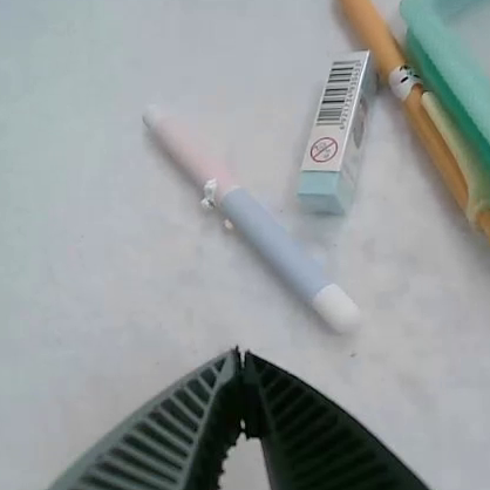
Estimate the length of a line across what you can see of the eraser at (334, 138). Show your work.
True size ≈ 6.3 cm
Endpoints: (322, 210), (350, 54)
Apparent size = √((350 − 322)² + (210 − 54)²) = 158 px
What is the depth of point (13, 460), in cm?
21.3
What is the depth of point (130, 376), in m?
0.206
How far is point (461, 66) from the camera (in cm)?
17.5
